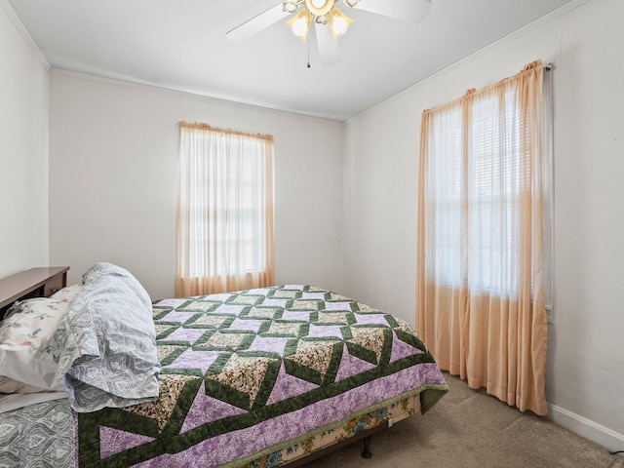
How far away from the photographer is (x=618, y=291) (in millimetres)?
1850

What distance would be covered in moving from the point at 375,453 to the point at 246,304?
1.43 meters

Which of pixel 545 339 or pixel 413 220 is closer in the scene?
pixel 545 339

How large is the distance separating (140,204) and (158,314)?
1.29 m

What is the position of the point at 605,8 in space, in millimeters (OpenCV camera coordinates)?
(1766, -1356, 1884)

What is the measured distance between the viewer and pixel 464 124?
2.62 metres

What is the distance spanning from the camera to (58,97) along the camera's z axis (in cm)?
282

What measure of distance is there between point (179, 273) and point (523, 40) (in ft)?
11.7

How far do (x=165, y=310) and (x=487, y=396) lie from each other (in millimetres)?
2624

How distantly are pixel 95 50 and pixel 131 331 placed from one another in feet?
7.73

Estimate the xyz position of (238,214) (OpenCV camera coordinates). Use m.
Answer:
(-0.84, -0.23, 3.56)

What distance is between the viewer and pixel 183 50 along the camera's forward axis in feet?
8.21

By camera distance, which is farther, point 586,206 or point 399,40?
point 399,40

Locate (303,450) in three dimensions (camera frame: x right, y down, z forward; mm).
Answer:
(-43, 1129, 1632)

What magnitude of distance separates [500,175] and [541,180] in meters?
0.29

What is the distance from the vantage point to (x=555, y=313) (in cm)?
214

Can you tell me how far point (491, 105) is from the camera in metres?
2.44

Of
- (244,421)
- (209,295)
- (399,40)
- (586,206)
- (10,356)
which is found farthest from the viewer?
(209,295)

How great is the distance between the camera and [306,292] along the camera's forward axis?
3062 mm

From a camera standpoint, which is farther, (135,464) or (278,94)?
(278,94)

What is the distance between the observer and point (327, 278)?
4223 millimetres

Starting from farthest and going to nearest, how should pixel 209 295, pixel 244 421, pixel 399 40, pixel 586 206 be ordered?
1. pixel 209 295
2. pixel 399 40
3. pixel 586 206
4. pixel 244 421

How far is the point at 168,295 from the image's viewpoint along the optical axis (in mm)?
3254
